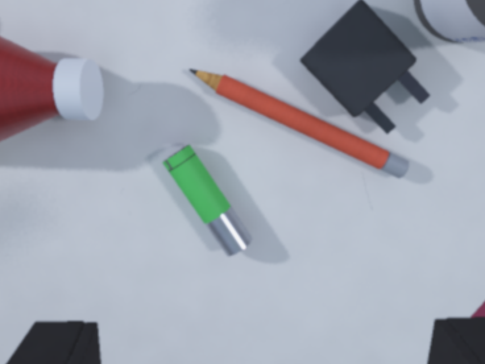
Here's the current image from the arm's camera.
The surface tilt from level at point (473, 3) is 89 degrees.
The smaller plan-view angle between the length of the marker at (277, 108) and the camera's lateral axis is 24 degrees.
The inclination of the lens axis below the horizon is 74 degrees.
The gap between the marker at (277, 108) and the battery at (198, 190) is 3.1 cm.
